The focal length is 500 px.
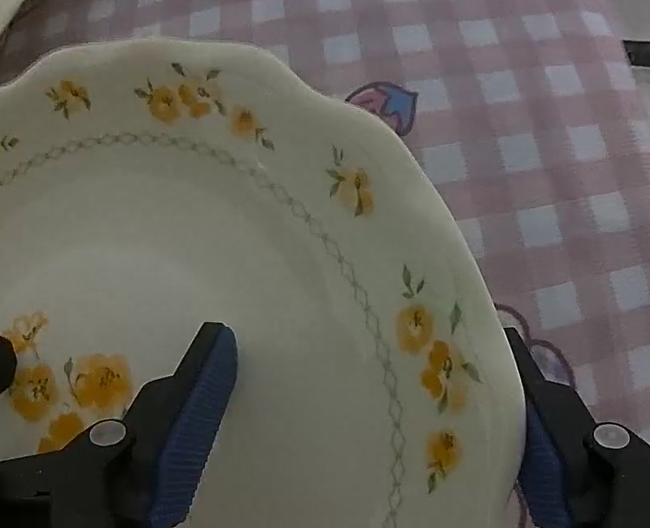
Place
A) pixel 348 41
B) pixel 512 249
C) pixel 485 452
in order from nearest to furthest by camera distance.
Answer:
pixel 485 452
pixel 512 249
pixel 348 41

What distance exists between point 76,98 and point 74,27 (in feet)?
0.23

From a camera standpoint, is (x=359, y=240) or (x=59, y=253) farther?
(x=59, y=253)

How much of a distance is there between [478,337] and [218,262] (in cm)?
7.1

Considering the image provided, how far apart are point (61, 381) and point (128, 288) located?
0.04 meters

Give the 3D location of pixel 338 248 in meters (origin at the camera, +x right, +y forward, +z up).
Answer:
(0.003, 0.118, 0.004)

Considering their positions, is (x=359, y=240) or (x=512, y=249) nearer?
(x=359, y=240)

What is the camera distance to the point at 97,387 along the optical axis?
0.13m

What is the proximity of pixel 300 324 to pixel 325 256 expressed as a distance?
0.02 metres

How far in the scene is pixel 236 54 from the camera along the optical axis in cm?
12.3

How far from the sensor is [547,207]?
13.7 centimetres

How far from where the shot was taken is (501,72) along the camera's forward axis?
149 millimetres

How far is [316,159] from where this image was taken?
11.8 centimetres

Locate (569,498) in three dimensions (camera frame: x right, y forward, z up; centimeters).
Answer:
(3.8, 6.7, -3.9)

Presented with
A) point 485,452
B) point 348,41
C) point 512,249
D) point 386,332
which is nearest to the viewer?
point 485,452

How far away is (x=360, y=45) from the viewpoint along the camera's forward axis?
0.16m

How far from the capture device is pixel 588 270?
131mm

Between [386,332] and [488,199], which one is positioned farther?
[488,199]

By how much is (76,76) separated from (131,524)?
5.02 inches

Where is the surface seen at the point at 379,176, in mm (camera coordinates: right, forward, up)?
(12, 109, 19)

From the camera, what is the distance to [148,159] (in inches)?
5.44

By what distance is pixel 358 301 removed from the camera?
0.12 m

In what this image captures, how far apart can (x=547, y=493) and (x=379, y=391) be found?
0.05 meters
